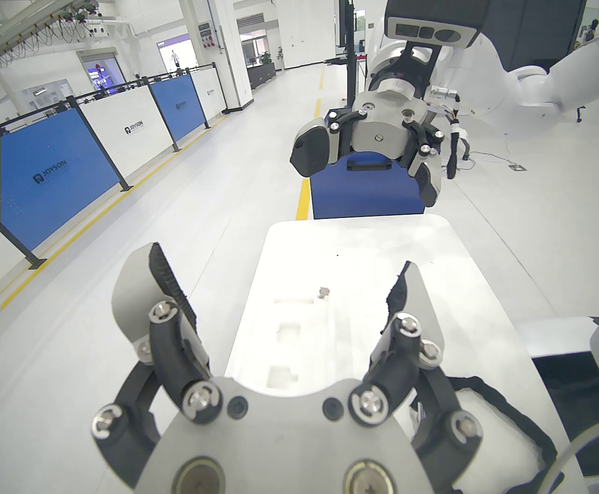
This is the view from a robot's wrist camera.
farther from viewpoint the blue box at (365, 196) vs the key at (323, 292): The blue box
3D distance between the key at (323, 292) and the point at (198, 257): 4.6 ft
greater camera distance (the point at (229, 436), the holder at (290, 327)): The holder at (290, 327)
the point at (149, 99) depth (from camera): 10.9 ft
camera range to the point at (323, 18): 18.8 ft
the point at (78, 33) minus the point at (131, 101) depth: 4.0 ft
d_depth(the point at (48, 250), the point at (198, 257)): 1.5 ft
the holder at (290, 327) → the blue box at (365, 196) length: 1.8 ft
